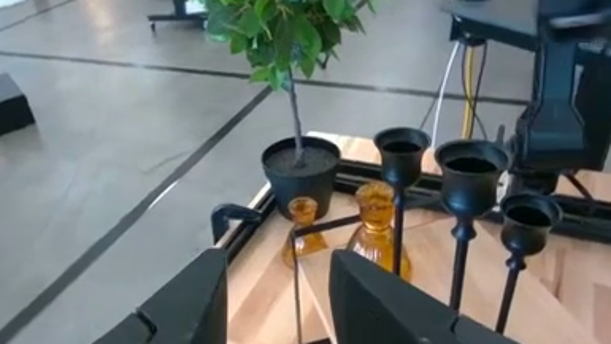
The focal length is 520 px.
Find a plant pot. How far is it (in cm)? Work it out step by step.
Location: (308, 181)
Edges: (266, 175), (334, 178)
Size in pixels = √((334 − 266)² + (178 − 175)²) = 68 px
Real size ≈ 10.2 cm
Distance = focal length × real size / size in pixels = 520 × 10.2 / 68 = 78.0 cm
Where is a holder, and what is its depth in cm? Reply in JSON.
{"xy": [473, 160], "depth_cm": 24.2}
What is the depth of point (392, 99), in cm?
305.6
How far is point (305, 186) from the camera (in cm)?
76.0
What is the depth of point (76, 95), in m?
3.64
